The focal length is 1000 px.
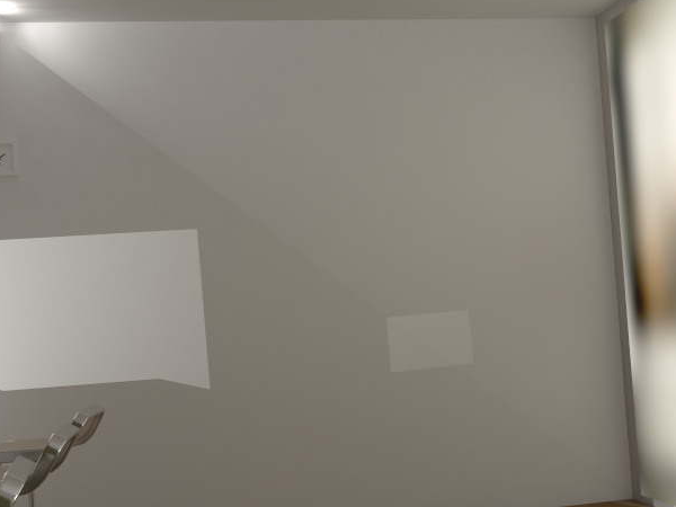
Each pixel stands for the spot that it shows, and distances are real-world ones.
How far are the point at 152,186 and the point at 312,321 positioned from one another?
3.59 feet

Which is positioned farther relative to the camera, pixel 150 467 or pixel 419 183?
pixel 419 183

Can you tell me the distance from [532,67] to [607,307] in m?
1.42

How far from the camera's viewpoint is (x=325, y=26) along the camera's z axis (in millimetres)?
5484

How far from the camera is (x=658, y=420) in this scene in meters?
5.13

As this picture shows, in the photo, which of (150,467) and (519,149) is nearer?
(150,467)

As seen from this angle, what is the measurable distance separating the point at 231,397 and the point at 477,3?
2.46 metres

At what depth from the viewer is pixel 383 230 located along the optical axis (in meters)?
5.44

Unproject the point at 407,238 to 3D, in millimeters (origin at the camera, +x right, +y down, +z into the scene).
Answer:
(380, -83, 5455)

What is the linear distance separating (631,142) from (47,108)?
10.0ft

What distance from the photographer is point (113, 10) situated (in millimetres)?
5136

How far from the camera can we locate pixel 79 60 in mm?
5271

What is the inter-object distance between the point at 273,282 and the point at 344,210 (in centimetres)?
55

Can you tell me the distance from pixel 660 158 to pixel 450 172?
1141 millimetres

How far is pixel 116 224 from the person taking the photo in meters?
5.23

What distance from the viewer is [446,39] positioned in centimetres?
558

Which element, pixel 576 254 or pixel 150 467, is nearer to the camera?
pixel 150 467

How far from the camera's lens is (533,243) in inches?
219

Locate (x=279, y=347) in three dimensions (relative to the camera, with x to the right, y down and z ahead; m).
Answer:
(-0.31, 0.50, 5.30)

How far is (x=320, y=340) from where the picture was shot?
17.5 ft

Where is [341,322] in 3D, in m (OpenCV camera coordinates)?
(0.02, 0.37, 5.36)
